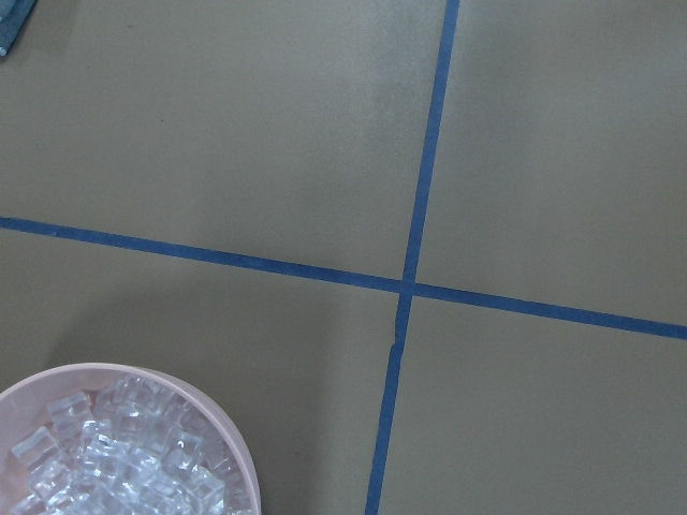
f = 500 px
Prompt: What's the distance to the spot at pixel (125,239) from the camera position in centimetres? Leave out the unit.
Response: 40.3

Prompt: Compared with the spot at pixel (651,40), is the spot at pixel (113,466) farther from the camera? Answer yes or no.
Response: No

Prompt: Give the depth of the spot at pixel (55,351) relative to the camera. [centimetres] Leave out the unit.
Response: 39.8

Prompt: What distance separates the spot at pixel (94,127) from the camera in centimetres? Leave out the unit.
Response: 41.1

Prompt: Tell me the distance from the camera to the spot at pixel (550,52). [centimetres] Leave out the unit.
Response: 39.6

